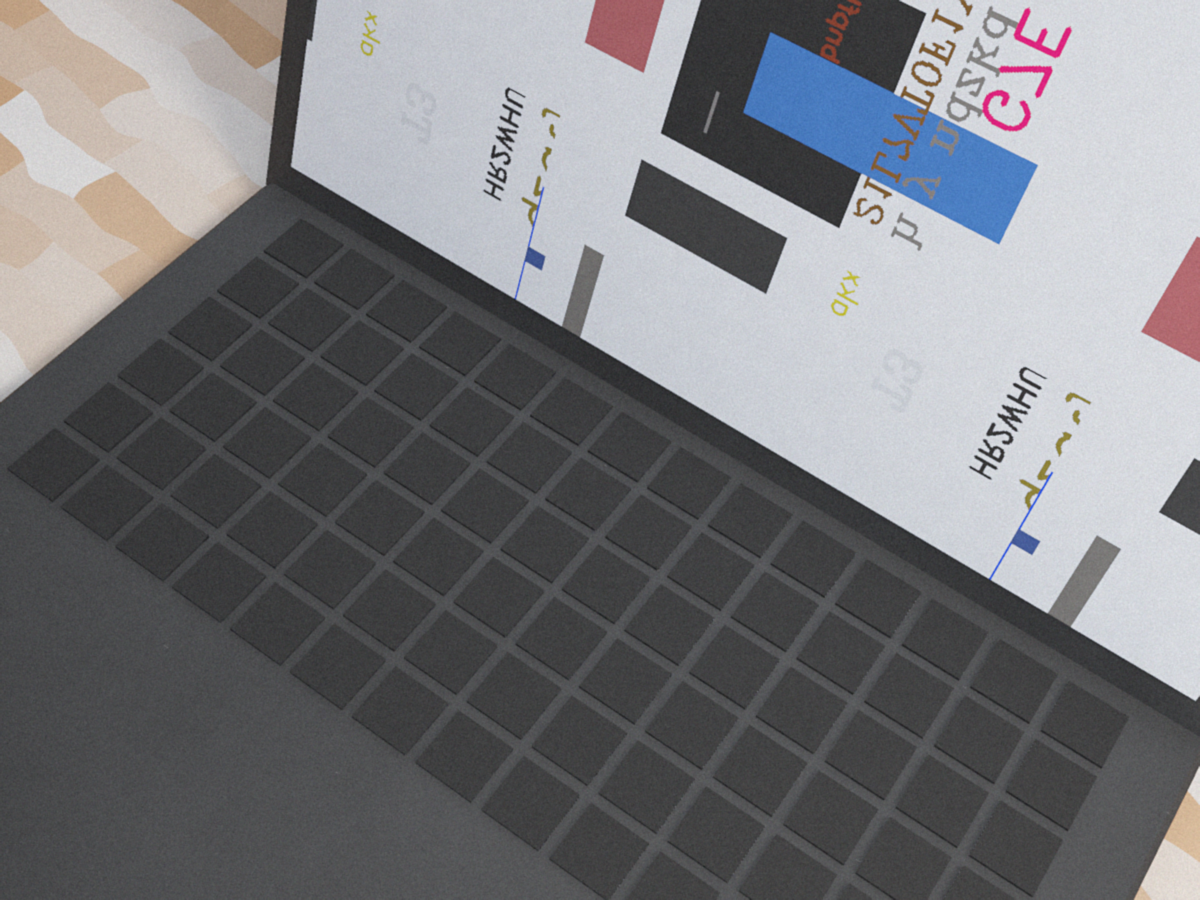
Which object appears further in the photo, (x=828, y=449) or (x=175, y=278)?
(x=175, y=278)

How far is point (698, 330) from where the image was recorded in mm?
382

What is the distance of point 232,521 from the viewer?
14.74 inches

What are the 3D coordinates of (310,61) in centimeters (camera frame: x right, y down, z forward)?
(-8.0, -10.8, 41.2)

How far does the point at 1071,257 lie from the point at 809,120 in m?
0.066

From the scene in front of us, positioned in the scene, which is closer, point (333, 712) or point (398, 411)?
point (333, 712)

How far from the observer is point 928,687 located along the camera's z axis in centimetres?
35.9

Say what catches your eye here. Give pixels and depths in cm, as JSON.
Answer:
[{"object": "laptop", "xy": [635, 472], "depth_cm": 39.0}]

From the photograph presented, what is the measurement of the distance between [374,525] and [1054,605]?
169mm

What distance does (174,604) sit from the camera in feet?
1.181

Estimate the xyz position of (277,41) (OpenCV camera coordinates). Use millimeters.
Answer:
(-108, -136, 496)

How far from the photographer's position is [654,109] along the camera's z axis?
14.17 inches

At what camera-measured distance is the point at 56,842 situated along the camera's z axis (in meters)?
0.325

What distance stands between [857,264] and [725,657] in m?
0.099

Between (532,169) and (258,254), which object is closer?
(532,169)

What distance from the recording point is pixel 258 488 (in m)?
0.380

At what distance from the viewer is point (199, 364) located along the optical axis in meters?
0.401

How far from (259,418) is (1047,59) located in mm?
214
